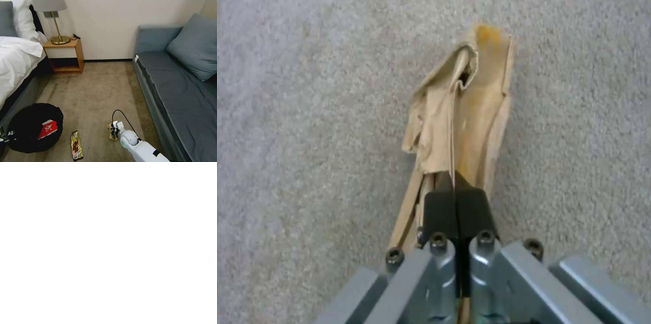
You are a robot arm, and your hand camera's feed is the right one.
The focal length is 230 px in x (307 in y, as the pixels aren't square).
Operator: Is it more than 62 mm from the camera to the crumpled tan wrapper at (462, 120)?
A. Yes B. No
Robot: A. Yes
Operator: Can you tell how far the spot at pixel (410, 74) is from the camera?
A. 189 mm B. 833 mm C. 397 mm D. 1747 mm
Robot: A. 189 mm
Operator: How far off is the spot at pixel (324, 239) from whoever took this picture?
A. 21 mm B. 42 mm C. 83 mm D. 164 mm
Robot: D. 164 mm
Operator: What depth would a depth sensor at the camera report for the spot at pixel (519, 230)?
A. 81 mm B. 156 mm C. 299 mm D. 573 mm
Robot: B. 156 mm
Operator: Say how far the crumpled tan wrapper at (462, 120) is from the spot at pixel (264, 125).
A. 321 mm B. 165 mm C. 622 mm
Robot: B. 165 mm
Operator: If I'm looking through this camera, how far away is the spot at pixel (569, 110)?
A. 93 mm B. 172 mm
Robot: B. 172 mm
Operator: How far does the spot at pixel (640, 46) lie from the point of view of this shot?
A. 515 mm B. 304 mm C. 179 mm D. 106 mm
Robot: C. 179 mm
